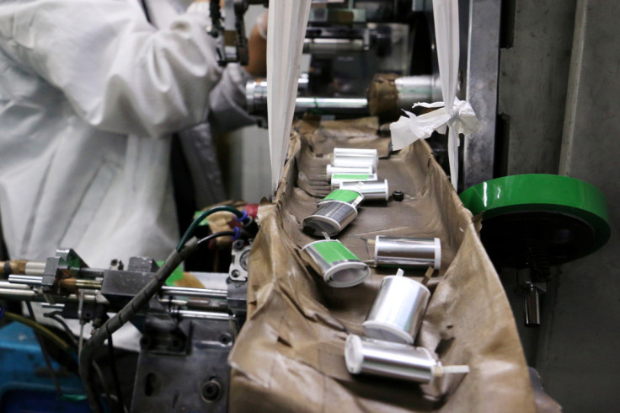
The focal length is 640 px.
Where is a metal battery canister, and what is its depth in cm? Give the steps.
Position in the image: (394, 361)
Edge pixels: (344, 351), (468, 372)
Apparent size = sqrt((468 - 344)^2 + (372 - 351)^2) = 126 px
Physical size ≈ 9.2 cm
Depth = focal length * physical size / apparent size = 640 * 9.2 / 126 = 46.7 cm
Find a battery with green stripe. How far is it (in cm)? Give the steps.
Position in the image: (336, 263)
Edge pixels: (306, 245), (365, 279)
Apparent size = sqrt((365 - 306)^2 + (279 - 245)^2) = 68 px
Physical size ≈ 6.0 cm
Depth = focal length * physical size / apparent size = 640 * 6.0 / 68 = 56.5 cm
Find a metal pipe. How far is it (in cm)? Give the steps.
Position in the image: (333, 104)
Edge pixels: (295, 104), (367, 106)
Apparent size = sqrt((367 - 295)^2 + (106 - 104)^2) = 72 px
Physical size ≈ 11.3 cm
Depth = focal length * physical size / apparent size = 640 * 11.3 / 72 = 100.4 cm
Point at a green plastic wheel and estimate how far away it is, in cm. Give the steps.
Position in the image: (539, 217)
Edge pixels: (463, 204), (608, 224)
Apparent size = sqrt((608 - 463)^2 + (224 - 204)^2) = 146 px
Physical size ≈ 15.0 cm
Depth = focal length * physical size / apparent size = 640 * 15.0 / 146 = 65.8 cm
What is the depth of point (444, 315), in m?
0.534
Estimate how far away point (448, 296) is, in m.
0.543
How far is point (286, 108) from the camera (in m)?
0.626
